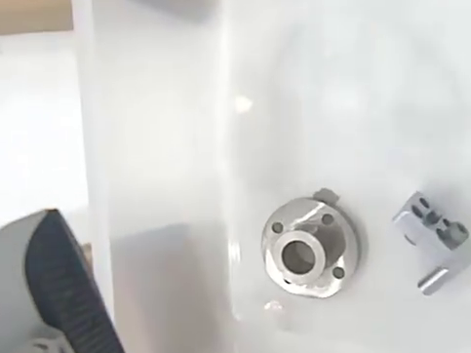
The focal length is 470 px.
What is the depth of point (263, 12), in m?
0.241
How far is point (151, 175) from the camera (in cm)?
23.2
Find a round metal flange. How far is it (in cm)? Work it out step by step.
Pixel: (309, 245)
Edge pixels: (261, 247), (359, 247)
Size in pixels = 359 - 261 = 98 px
True size ~ 5.3 cm
Depth = focal length * true size / size in pixels = 470 * 5.3 / 98 = 25.4 cm
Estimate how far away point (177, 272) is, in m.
0.250
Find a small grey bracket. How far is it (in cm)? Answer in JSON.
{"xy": [439, 237], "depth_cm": 22.8}
